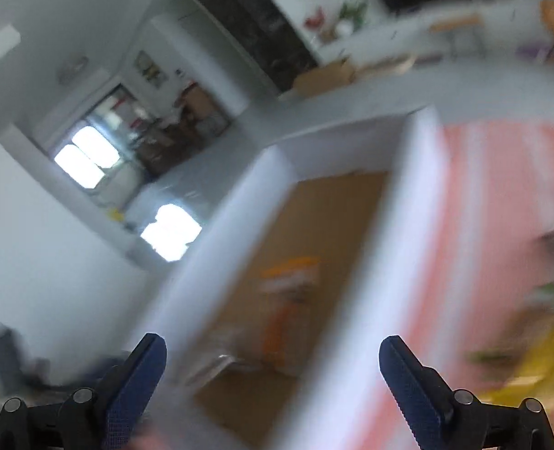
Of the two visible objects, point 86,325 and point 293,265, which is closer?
point 293,265

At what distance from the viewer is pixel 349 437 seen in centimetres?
18.3

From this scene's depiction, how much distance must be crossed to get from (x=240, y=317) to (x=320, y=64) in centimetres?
285.4

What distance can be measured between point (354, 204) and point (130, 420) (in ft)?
1.198

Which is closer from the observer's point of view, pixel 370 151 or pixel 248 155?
pixel 370 151

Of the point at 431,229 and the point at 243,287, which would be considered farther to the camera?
the point at 243,287

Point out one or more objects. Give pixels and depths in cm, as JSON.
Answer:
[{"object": "pink striped tablecloth", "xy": [492, 213], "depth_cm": 24.4}, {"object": "orange pack", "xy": [290, 298], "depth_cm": 33.5}]

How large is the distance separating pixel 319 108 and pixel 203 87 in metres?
2.154

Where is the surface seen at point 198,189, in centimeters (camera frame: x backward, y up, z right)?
(-277.1, 37.2, -79.8)

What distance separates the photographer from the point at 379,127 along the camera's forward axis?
1.086 feet

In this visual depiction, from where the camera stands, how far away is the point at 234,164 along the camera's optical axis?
8.515 feet

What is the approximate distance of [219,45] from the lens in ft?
11.129

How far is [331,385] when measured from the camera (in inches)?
6.75

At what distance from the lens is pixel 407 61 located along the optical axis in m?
1.881

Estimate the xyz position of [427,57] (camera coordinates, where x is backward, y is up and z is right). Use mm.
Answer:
(-1824, 1466, 1269)

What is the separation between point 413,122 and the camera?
27.9 centimetres

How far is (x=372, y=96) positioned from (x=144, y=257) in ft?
7.992

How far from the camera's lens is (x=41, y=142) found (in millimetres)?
3108
